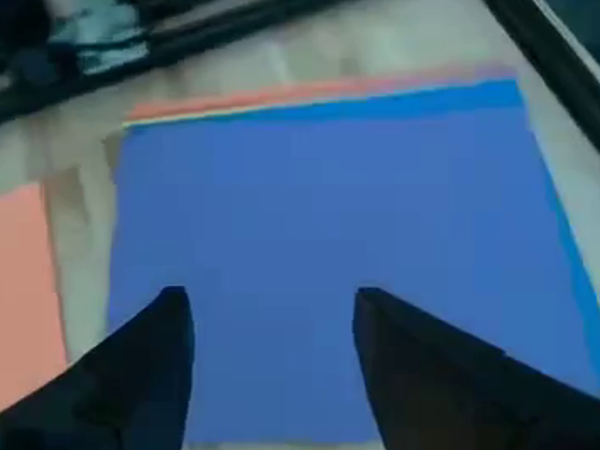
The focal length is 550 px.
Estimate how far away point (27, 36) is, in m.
0.427
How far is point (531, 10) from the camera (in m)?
0.417
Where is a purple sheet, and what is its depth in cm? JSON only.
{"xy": [296, 203], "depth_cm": 39.1}
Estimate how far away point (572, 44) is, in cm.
39.8
